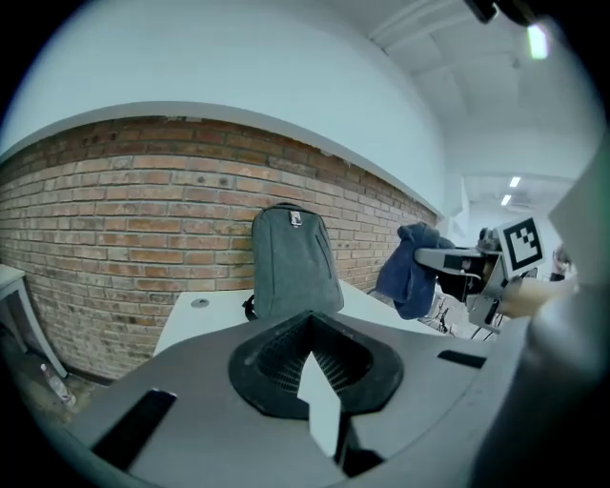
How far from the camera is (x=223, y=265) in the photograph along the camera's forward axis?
526mm

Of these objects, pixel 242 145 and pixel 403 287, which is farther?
pixel 242 145

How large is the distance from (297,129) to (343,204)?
448 millimetres

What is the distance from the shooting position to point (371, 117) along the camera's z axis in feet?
1.974

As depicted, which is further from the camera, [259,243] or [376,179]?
[376,179]

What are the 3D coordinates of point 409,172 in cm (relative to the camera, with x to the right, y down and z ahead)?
(73.8, -50.6, 85.8)

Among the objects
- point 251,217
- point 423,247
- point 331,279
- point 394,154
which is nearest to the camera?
point 423,247

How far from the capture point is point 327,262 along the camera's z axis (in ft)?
1.546

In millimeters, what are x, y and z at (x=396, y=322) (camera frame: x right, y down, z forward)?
(317, 289, 430)

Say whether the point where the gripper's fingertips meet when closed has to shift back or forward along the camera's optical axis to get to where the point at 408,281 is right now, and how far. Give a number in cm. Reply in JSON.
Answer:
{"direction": "forward", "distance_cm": 9.6}

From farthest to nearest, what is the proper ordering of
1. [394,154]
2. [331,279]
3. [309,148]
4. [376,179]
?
[376,179] > [394,154] > [309,148] > [331,279]

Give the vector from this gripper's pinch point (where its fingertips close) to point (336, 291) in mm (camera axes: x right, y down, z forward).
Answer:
(88, 108, 344)

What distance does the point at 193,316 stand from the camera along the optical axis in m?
0.349

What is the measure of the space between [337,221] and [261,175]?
450 mm

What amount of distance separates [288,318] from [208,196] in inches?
21.99

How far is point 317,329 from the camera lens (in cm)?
9.4

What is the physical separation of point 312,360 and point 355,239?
0.715 meters

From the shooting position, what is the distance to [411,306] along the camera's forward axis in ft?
0.661

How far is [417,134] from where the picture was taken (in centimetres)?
90.7

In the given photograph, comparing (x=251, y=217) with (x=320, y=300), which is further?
(x=251, y=217)

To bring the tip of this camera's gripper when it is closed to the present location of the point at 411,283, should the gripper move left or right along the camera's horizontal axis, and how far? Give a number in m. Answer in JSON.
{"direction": "right", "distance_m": 0.161}

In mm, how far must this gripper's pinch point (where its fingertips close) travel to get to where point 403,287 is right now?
184

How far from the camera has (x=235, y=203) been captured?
515mm

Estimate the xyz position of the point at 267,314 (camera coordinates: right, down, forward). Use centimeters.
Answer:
(-10.8, 19.2, 35.3)

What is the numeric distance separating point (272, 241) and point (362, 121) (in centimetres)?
73.9

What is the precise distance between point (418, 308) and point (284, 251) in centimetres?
36.2

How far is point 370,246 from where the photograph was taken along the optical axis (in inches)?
37.23
